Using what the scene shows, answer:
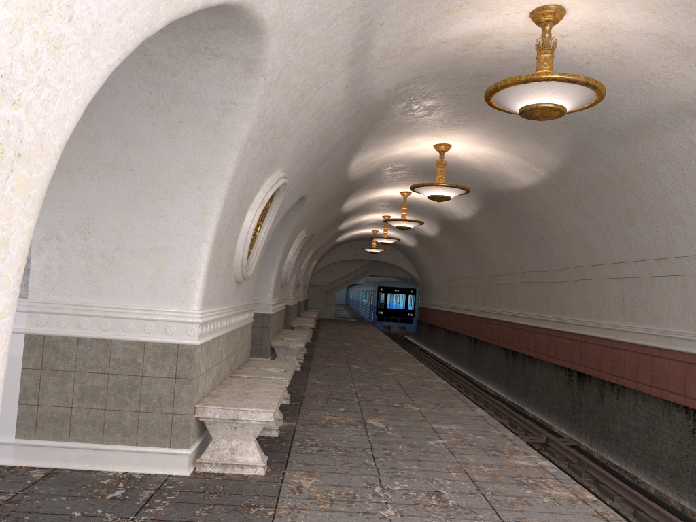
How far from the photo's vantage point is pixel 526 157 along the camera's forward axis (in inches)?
375

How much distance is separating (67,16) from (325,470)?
4.01 metres

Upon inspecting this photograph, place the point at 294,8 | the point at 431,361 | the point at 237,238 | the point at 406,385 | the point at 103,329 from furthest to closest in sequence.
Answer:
the point at 431,361, the point at 406,385, the point at 237,238, the point at 103,329, the point at 294,8

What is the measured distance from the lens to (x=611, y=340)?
9745 mm

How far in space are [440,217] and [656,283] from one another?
29.7 ft

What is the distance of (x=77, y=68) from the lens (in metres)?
1.86

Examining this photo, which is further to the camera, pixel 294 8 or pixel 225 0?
pixel 294 8

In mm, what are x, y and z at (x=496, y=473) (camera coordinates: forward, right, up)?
(5110, 1259, -1801)

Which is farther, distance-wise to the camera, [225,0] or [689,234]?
[689,234]

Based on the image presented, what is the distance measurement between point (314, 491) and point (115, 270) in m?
2.21

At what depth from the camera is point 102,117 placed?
4.14 m

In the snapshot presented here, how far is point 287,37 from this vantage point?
3.66 meters

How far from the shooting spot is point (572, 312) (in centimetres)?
1131

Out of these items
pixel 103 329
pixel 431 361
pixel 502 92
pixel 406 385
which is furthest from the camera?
pixel 431 361

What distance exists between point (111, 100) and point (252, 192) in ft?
5.47

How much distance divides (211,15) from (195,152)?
1.34m

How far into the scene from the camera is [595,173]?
848 centimetres

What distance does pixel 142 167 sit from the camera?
4.39 metres

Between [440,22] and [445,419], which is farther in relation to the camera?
[445,419]

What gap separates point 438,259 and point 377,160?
12606 mm

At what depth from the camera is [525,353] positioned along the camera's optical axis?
547 inches

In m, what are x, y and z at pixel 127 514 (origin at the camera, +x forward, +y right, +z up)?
(3.69, -1.35, -1.55)

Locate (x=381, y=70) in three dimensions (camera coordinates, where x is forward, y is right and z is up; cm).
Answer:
(581, 32, 184)
